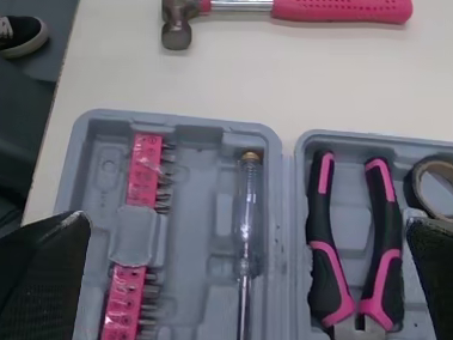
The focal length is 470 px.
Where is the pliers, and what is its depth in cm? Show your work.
Position in the image: (356, 332)
Edges: (308, 302), (403, 301)
Apparent size = sqrt((403 - 308)^2 + (302 - 301)^2) = 95 px
Physical size ≈ 4.9 cm
Depth = focal length * physical size / apparent size = 470 * 4.9 / 95 = 24.2 cm
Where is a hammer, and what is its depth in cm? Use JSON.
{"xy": [184, 2], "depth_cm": 32.4}
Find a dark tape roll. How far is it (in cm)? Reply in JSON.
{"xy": [439, 167], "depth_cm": 27.6}
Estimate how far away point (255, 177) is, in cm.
26.4
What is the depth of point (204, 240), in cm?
25.3
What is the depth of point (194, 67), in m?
0.316
